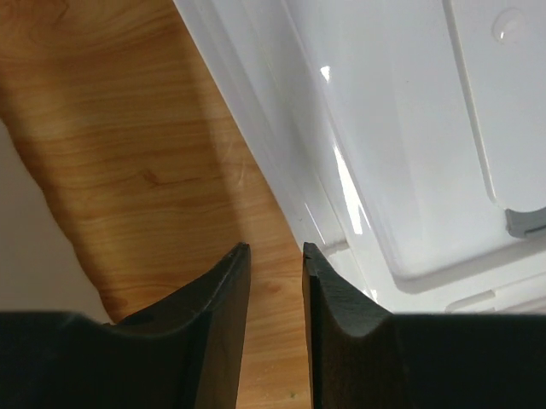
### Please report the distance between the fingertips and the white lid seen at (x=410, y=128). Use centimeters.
My estimate: 7.8 cm.

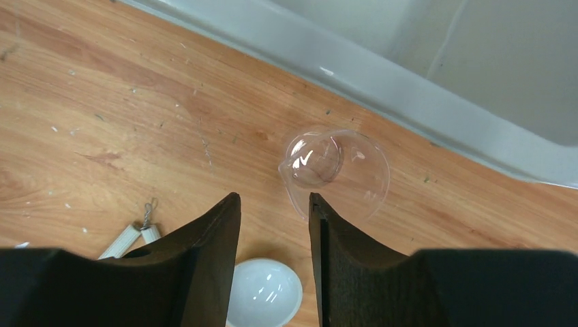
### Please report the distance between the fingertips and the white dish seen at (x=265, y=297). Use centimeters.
My estimate: 11.4 cm.

